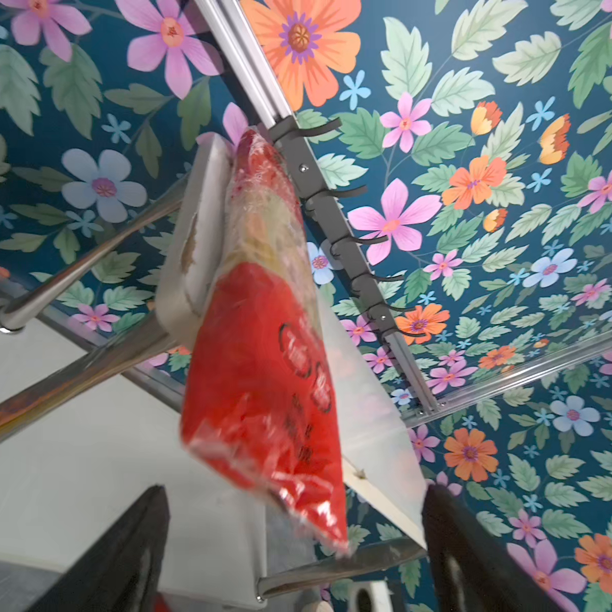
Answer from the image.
Find the gripper displacement, left-right and up-down in the camera view, that aligns it with the red spaghetti pack.
left 12 mm, up 15 mm
How far away along the pointing direction is the red spaghetti pack from the gripper fingertips?
22 mm
